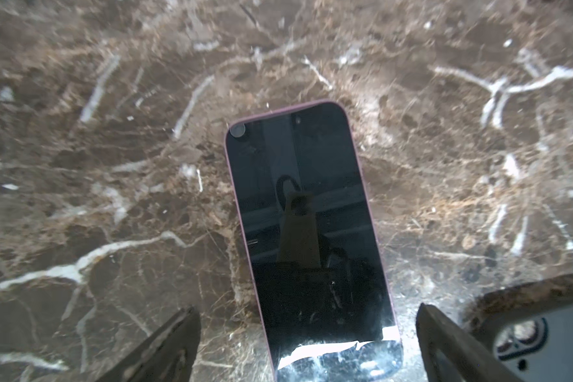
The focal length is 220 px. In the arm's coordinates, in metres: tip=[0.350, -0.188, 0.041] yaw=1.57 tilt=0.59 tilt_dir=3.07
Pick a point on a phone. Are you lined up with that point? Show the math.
Phone: pixel (304, 211)
Going straight down, the gripper lands at: (304, 300)
Gap right in the image ≈ 0.000 m
Gap up in the image ≈ 0.045 m
Image right, in the arm's axes = (cos(yaw), sin(yaw)) = (cos(1.57), sin(1.57)) = (0.001, 1.000)
Image up, in the arm's axes = (-sin(yaw), cos(yaw)) = (-1.000, 0.001)
Move = gap right * image right + gap up * image up = 0.000 * (0.001, 1.000) + 0.045 * (-1.000, 0.001) = (-0.045, 0.000) m
Goal = tip + move = (0.350, -0.188) + (-0.045, 0.000) = (0.305, -0.188) m
Length of the move = sqrt((-0.045)^2 + 0.000^2) = 0.045 m
Lined up (within 0.02 m)? 0.045 >= 0.02, so no
